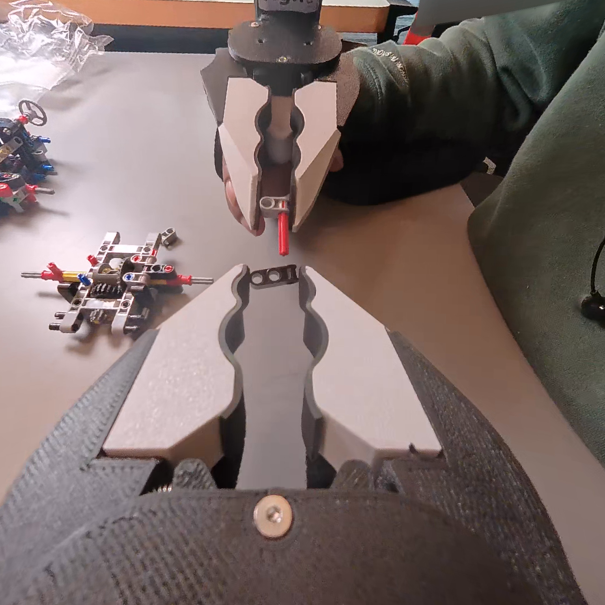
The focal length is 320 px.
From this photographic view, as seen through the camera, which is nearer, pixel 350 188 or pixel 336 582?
pixel 336 582

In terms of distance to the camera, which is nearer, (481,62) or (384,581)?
(384,581)

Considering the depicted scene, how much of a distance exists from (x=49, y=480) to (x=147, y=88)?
523 millimetres

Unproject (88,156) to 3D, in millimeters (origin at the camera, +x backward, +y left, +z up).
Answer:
(-316, 228, 155)

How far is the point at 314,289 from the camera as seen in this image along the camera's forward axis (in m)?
0.116

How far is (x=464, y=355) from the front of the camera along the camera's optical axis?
22.0 centimetres

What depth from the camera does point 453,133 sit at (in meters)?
0.329

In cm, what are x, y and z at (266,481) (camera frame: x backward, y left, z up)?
(-16.2, 1.9, -9.1)

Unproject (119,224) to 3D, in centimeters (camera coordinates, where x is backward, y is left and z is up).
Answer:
(-26.0, 16.0, 6.7)

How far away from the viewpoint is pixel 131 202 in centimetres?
27.9

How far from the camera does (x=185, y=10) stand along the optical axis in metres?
0.468

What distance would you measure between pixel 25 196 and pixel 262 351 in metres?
0.251

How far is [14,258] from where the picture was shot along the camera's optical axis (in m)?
0.228

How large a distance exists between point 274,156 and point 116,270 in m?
0.139

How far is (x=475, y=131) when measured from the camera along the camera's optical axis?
0.331 meters

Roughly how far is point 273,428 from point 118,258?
165mm

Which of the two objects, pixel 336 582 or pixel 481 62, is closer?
pixel 336 582

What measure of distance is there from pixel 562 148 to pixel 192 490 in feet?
0.898

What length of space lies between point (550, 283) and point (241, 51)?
0.242 meters

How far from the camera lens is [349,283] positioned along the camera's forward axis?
0.247 metres

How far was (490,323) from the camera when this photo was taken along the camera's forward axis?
23.8 centimetres
